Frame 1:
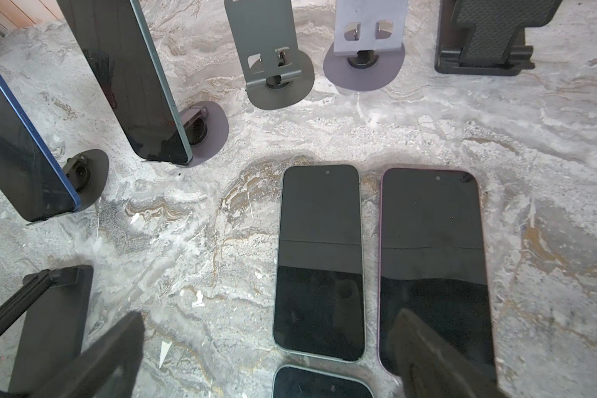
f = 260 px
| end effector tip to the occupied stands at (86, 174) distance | 13.4 inches |
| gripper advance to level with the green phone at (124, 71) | 6.7 inches |
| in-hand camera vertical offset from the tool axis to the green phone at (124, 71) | Up by 2.6 inches |
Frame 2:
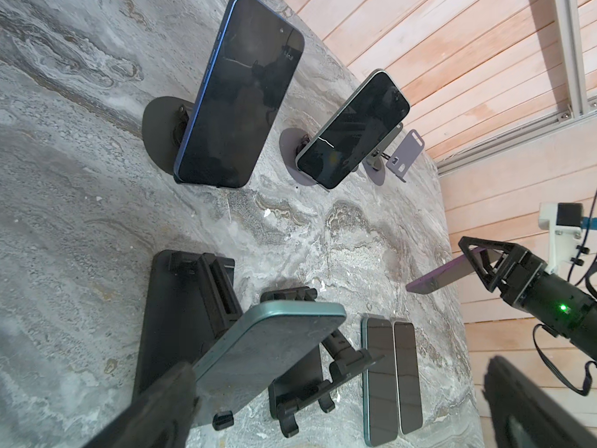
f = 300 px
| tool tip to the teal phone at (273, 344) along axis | 2.1 inches |
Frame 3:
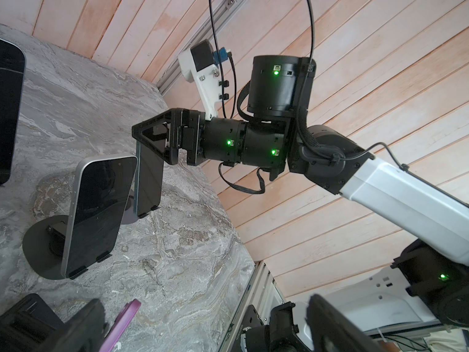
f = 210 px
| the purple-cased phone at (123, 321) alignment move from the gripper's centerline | Left by 2.5 inches; down by 2.7 inches |
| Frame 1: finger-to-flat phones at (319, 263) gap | 5.3 inches |
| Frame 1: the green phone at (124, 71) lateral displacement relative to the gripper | Left by 4.9 inches |
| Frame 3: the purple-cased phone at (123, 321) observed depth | 6.2 inches |
